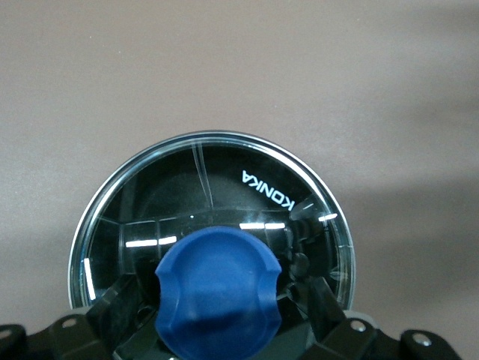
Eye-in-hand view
Left of the end effector or right of it, where's the lid seen at (191, 183)? Reply in plain English. Left, no doubt.
Compute the distance along the gripper's forward axis from the finger tips to the lid seen at (191, 183). Answer in centimeters. Reply in plain English. 3.6 cm in the pointing direction.
How much up-down offset separates the lid seen at (191, 183) from the TCP's approach line in the tool frame, in centimeters? Reply in plain English. The lid seen at (191, 183) is 5.9 cm up.
